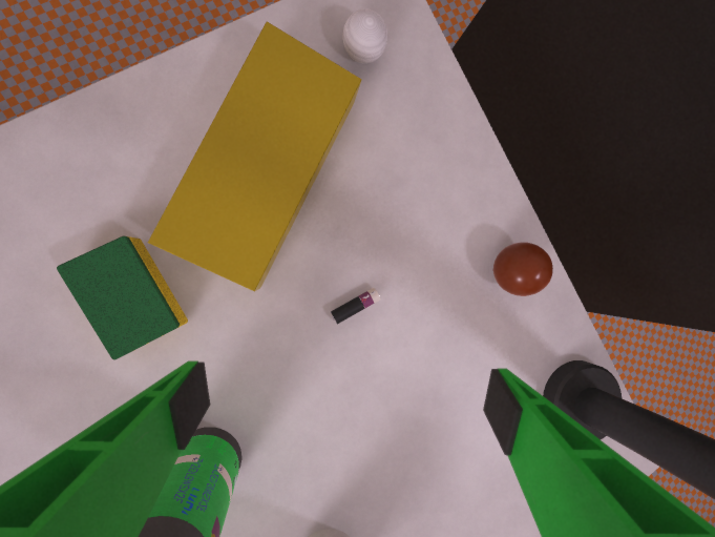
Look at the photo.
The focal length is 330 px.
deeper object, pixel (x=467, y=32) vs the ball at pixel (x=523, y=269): pixel (x=467, y=32)
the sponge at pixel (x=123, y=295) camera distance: 27.8 centimetres
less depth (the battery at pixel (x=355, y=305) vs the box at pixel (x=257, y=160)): the box
